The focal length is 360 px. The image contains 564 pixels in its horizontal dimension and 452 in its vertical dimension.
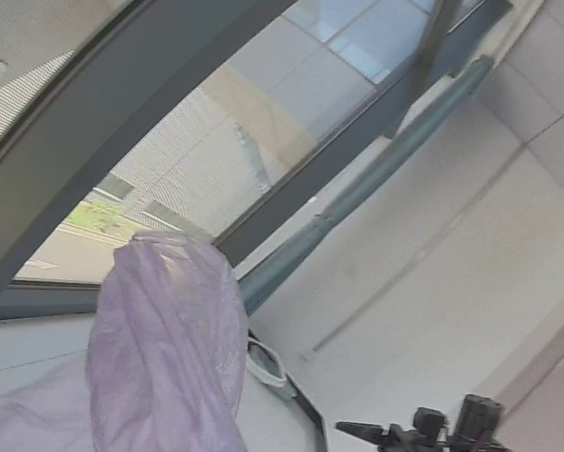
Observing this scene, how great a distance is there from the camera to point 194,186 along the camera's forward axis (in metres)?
1.244

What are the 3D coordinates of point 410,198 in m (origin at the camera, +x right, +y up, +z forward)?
(1.040, 0.227, 2.981)

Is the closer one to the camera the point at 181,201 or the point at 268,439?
the point at 181,201

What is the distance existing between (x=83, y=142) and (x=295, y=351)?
2631 mm

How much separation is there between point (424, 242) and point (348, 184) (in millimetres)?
785

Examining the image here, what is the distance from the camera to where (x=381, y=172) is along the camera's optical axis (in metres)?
2.720

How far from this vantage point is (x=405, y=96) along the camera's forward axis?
2133mm

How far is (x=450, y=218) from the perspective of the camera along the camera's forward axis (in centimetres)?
290.2

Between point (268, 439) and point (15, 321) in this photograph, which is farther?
point (268, 439)

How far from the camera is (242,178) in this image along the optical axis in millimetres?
1532

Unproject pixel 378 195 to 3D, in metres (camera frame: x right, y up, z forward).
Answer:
(0.790, 0.247, 3.021)

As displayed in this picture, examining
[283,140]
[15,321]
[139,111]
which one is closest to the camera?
[139,111]

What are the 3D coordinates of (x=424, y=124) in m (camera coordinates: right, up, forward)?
(1.075, 0.761, 2.716)

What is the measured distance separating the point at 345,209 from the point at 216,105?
1844 mm

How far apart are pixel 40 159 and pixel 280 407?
224.3 cm

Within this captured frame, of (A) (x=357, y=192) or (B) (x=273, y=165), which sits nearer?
(B) (x=273, y=165)

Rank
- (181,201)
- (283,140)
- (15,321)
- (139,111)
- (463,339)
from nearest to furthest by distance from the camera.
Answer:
(139,111)
(15,321)
(181,201)
(283,140)
(463,339)

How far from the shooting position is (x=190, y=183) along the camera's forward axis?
3.969ft

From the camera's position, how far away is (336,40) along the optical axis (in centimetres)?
123.1

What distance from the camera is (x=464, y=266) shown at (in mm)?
2796

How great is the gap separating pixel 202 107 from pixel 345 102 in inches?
39.77

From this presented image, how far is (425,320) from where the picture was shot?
274.5cm

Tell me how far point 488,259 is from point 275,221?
6.165 feet
